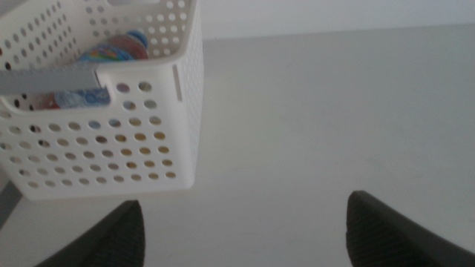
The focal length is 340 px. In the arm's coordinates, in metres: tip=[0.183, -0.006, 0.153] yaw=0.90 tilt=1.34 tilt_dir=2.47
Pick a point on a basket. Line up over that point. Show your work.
Basket: pixel (141, 141)
Where the gripper would land: below the image
Gap right in the image ≈ -0.084 m
Gap up in the image ≈ 0.139 m
Image right, in the arm's axes = (cos(yaw), sin(yaw)) = (cos(0.90), sin(0.90)) = (0.622, 0.783)
Image up, in the arm's axes = (-sin(yaw), cos(yaw)) = (-0.783, 0.622)
Move = gap right · image right + gap up · image up = -0.084 · (0.622, 0.783) + 0.139 · (-0.783, 0.622) = (-0.161, 0.021) m
Target = tip + move = (0.183, -0.006) + (-0.161, 0.021) = (0.022, 0.015) m
Length of the move = √((-0.161)² + 0.021²) = 0.162 m
Lined up before moving (within 0.02 m)? 0.162 ≥ 0.02, so no
